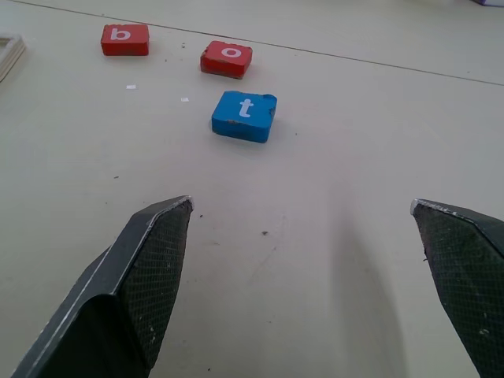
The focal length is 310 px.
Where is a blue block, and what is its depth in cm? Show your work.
Pixel: (244, 116)
Edges: (216, 108), (273, 120)
Span in the image = √((273 - 216)² + (120 - 108)²) = 58 px
Real span ≈ 3.0 cm
Depth = focal length · real span / span in the image = 310 · 3.0 / 58 = 16.0 cm
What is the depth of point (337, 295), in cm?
10.8
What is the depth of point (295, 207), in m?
0.134
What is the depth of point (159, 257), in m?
0.075
